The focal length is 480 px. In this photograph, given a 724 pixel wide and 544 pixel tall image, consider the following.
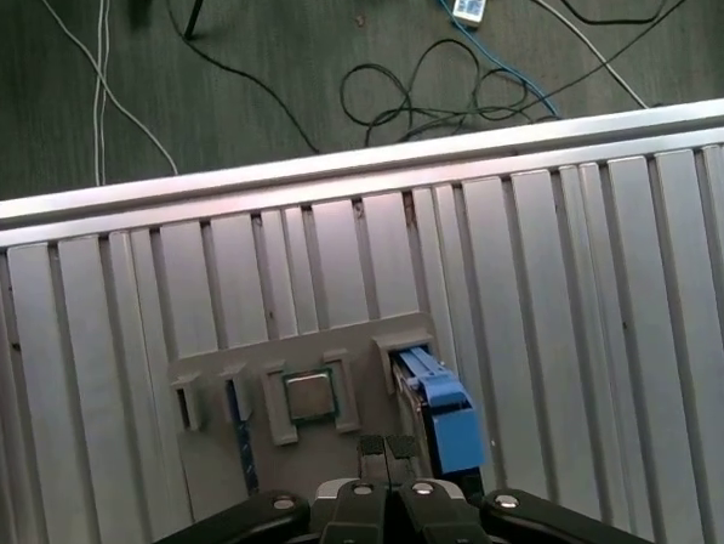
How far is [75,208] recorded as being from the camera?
0.367 meters

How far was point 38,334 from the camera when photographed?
14.45 inches

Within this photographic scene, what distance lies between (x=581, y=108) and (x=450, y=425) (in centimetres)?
127.3

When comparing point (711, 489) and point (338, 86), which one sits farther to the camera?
point (338, 86)

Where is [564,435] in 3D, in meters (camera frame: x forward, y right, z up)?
(0.384, 0.161, -0.130)

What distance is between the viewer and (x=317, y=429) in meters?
0.365

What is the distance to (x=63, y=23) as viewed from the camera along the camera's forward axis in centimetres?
120.3

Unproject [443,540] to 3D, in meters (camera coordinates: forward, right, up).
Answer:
(0.089, 0.015, -0.050)

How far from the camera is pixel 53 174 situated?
3.930 feet

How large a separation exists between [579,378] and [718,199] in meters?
0.185

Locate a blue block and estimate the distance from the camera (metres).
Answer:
(446,419), 0.218 metres

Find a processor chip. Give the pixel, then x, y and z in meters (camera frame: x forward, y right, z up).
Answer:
(312, 396), at (0.354, -0.037, -0.092)

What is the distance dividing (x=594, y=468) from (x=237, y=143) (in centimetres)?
108.7

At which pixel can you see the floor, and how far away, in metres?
(454,83), 1.245 metres

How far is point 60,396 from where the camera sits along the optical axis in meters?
0.366

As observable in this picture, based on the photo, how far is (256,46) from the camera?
1222mm

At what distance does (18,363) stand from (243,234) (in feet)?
0.669

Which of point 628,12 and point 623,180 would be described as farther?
point 628,12

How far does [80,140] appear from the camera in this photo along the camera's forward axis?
1.202 meters
